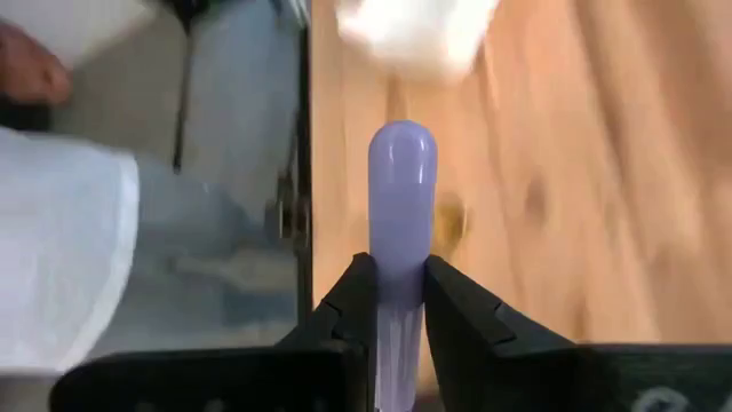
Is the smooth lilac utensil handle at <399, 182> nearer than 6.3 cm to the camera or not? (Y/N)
N
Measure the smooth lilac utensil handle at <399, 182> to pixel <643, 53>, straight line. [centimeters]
35.3 cm
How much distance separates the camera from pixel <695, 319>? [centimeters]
26.8 cm
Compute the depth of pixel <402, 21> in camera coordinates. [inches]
17.7 in
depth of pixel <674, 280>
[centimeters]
27.9 cm
